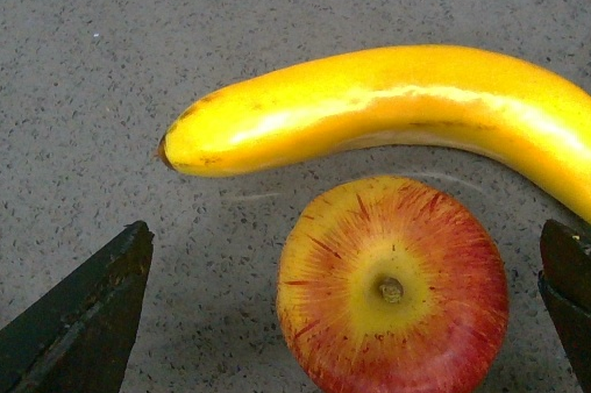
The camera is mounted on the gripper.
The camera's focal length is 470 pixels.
How much approach distance remains between the fingertips and the banana at (x=412, y=107)? Approx. 77 mm.
Exercise: find the lateral displacement from the fingertips to the banana at (x=412, y=107). Right 35 mm.
how far is the red apple at (x=393, y=288) off the gripper centerline, left or right? Right 17 mm.
How far should I advance the hand so its fingertips are level with the red apple at (x=393, y=288)? Approx. 8 mm.
Looking at the wrist camera feed, what's the up/down separation between the red apple at (x=393, y=288) and the gripper's pointing line? Down 28 mm.
